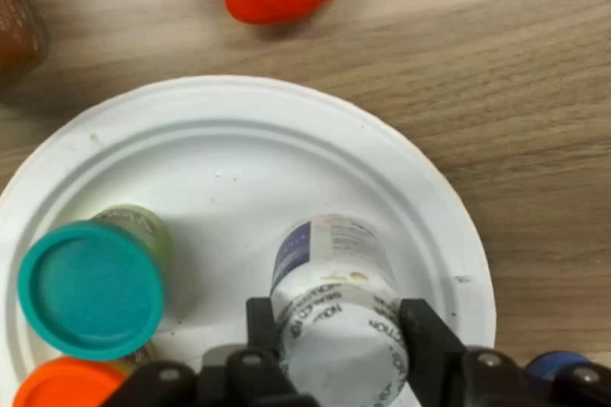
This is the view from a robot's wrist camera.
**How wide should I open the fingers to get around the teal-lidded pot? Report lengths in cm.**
5.1 centimeters.

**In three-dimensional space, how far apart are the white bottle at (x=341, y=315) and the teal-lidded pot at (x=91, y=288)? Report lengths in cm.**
8.8 centimeters.

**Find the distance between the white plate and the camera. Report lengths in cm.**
22.4 centimeters.

